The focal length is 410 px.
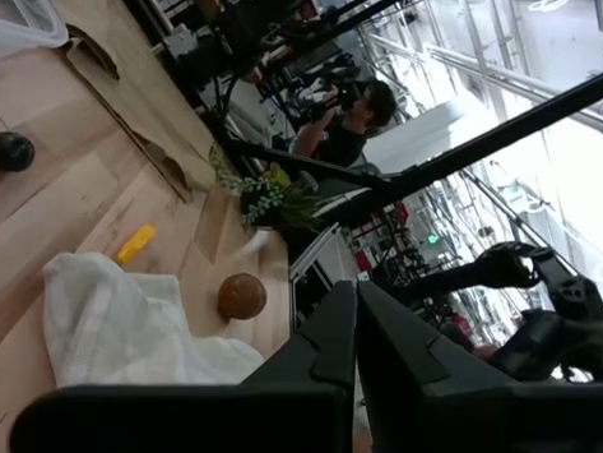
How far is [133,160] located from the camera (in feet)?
1.442

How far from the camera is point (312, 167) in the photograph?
30.29 inches

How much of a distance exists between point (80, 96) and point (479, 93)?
14.370 ft

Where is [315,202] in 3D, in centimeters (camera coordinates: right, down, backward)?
(2.3, -3.9, -66.8)

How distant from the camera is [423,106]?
431.5 cm

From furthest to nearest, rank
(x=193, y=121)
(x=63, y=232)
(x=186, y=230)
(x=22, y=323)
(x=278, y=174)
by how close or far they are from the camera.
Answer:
(x=278, y=174) > (x=193, y=121) > (x=186, y=230) > (x=63, y=232) > (x=22, y=323)

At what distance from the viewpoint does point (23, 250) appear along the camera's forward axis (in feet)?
0.874

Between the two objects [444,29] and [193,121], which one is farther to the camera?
[444,29]

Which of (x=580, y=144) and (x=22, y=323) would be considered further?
(x=580, y=144)

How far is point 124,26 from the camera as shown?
58.6cm

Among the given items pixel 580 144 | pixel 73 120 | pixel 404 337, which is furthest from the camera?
pixel 580 144

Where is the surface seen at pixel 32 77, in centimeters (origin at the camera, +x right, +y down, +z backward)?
(-22.3, -12.4, -35.3)

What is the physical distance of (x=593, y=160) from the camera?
303.8 cm

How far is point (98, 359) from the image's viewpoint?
24.0cm

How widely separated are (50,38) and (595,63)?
3454 mm

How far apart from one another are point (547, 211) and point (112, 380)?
14.956 feet

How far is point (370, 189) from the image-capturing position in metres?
0.807

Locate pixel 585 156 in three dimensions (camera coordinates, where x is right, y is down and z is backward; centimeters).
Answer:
(223.4, -55.2, -310.7)

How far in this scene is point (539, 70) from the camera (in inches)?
131.56

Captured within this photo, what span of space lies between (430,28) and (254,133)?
4.081 meters

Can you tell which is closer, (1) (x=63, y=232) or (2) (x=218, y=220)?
(1) (x=63, y=232)

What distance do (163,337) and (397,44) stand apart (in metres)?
4.650

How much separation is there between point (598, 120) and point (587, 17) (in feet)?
2.303
